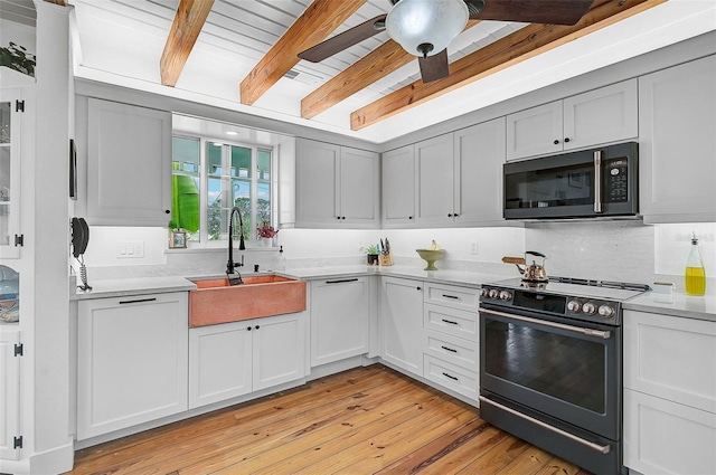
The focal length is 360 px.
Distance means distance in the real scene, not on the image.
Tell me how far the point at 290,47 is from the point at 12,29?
5.17 feet

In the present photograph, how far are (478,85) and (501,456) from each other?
9.57 ft

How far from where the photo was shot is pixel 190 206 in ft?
10.1

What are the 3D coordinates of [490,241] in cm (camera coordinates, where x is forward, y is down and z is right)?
(324, 4, 119)

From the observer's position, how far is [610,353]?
1907 mm

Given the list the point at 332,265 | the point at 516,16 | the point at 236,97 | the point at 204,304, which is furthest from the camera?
the point at 332,265

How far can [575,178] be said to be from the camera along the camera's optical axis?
234 centimetres

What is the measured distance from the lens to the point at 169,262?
9.62 feet

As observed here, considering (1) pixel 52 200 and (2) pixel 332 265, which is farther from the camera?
(2) pixel 332 265

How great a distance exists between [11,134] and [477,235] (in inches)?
131

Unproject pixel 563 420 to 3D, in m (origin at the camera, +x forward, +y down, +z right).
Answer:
(2.08, 1.06, 1.18)

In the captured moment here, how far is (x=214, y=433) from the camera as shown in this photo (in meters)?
2.39

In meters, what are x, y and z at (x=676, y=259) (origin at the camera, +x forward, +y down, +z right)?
(2.20, 0.14, 1.93)

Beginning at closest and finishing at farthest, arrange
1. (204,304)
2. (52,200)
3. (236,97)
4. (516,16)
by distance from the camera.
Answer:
(516,16) → (52,200) → (204,304) → (236,97)

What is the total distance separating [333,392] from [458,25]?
8.90 feet

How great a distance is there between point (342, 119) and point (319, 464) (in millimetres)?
3223

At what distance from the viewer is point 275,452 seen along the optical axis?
2.18 metres

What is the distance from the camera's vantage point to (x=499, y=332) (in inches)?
95.6

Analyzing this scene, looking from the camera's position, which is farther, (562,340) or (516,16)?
(562,340)

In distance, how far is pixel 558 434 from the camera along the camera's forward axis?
6.87ft

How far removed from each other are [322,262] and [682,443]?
2.97m

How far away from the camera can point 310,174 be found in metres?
3.47

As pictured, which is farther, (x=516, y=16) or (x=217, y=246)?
(x=217, y=246)
